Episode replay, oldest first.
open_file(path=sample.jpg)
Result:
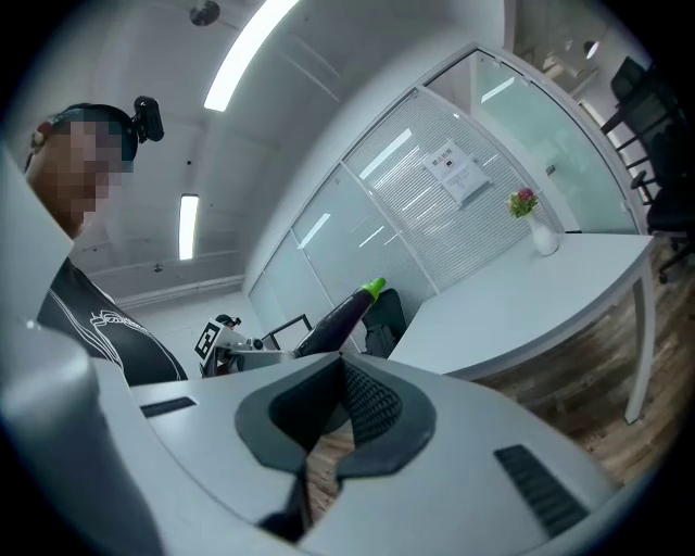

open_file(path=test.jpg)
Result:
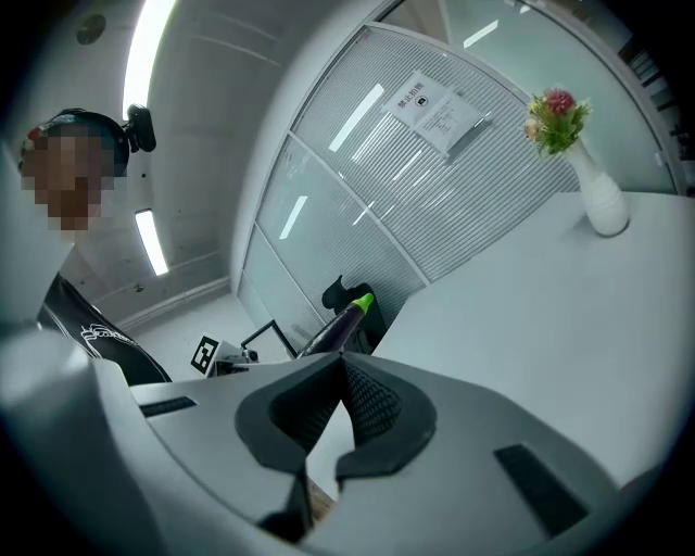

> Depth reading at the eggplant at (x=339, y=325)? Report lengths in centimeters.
approximately 21 centimetres
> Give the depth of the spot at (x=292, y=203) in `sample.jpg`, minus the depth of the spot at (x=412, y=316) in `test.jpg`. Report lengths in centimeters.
142 centimetres
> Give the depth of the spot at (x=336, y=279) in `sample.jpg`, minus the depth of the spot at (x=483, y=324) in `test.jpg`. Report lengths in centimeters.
161 centimetres
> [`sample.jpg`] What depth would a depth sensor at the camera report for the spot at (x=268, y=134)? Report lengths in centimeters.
approximately 195 centimetres
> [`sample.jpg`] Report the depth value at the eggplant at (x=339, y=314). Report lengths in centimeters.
approximately 18 centimetres
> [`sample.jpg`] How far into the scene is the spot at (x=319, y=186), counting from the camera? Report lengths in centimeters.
approximately 183 centimetres
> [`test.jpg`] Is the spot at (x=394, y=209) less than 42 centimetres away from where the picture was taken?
no
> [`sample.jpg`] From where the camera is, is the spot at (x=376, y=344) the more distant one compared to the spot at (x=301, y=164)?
no
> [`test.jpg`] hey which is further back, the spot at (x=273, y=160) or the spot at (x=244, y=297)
the spot at (x=244, y=297)
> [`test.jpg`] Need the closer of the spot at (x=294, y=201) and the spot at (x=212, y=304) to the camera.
the spot at (x=294, y=201)
